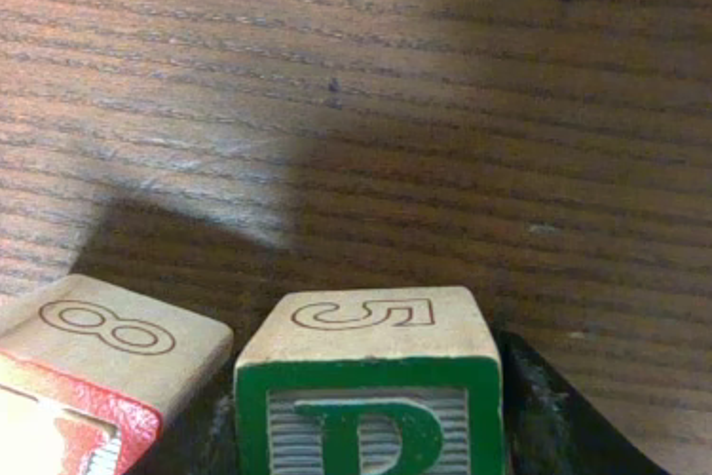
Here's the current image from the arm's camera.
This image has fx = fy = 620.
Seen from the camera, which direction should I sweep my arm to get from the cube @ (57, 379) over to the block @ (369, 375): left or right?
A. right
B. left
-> A.
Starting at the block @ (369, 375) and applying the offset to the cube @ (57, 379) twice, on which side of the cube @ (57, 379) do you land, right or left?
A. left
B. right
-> A.
